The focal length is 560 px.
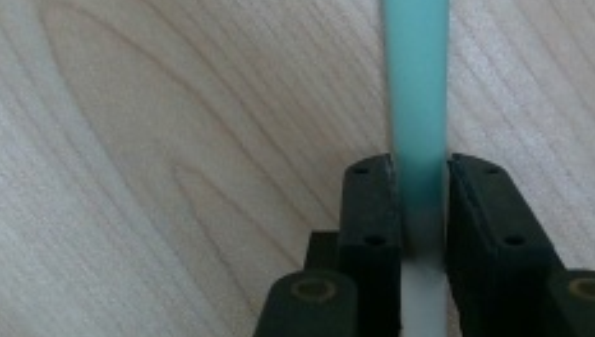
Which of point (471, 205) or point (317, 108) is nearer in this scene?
point (471, 205)

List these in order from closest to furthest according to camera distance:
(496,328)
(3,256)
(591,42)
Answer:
(496,328) → (591,42) → (3,256)

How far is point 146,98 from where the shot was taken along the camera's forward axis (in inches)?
4.47

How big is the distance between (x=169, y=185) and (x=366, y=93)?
44 mm

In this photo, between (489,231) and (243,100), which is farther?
(243,100)

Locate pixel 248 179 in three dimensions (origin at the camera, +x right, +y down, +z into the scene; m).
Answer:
(-0.009, 0.002, 0.114)

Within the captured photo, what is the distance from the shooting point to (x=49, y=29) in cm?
11.3

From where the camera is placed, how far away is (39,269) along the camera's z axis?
4.81 inches

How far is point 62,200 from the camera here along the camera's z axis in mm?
119

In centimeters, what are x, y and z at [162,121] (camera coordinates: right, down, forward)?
(-2.6, -0.9, 11.4)

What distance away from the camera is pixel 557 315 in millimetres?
62

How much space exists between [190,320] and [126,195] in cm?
2.9

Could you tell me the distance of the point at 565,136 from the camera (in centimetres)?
10.6

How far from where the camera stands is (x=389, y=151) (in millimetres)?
96

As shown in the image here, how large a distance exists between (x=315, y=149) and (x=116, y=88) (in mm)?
41

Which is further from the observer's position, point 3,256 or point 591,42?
point 3,256

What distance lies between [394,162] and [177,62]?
48 millimetres

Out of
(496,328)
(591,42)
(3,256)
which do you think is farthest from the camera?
(3,256)

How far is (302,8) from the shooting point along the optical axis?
107 millimetres

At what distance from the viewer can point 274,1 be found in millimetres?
108

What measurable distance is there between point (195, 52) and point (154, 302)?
52 millimetres

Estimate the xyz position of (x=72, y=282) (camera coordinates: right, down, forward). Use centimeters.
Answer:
(-4.6, 2.3, 12.2)

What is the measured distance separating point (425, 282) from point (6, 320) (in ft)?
0.288
